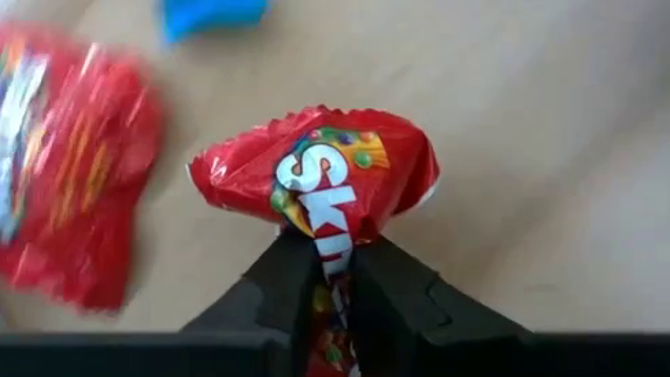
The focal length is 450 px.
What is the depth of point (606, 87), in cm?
12.0
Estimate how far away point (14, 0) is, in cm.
14.9
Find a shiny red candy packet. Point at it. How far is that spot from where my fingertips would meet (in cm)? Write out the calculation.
Where the fingertips would meet: pixel (327, 239), depth ~ 11.0 cm
Shiny red candy packet: pixel (60, 156), depth ~ 13.5 cm
Forward = object depth - fingertip depth = 13.5 - 11.0 = 2.5 cm
Right of the fingertips ~ -7.9 cm
Down from the fingertips ~ -2.1 cm
Total distance = sqrt(forward**2 + right**2 + down**2) = sqrt(2.5**2 + (-7.9)**2 + (-2.1)**2) = 8.5 cm
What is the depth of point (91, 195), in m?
0.135
